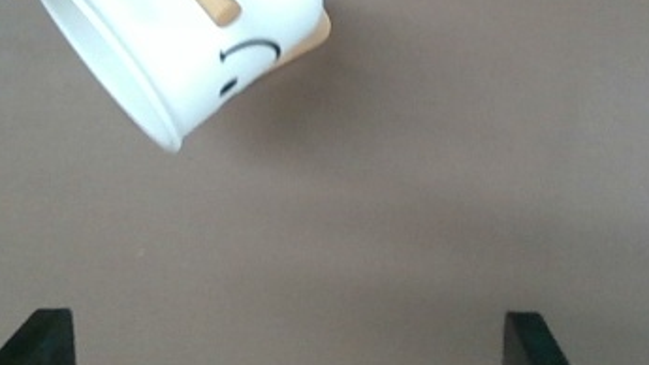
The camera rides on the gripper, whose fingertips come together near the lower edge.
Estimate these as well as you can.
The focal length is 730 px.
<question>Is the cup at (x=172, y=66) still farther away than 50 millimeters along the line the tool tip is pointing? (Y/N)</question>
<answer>Y</answer>
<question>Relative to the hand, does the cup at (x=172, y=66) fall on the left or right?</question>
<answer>left</answer>
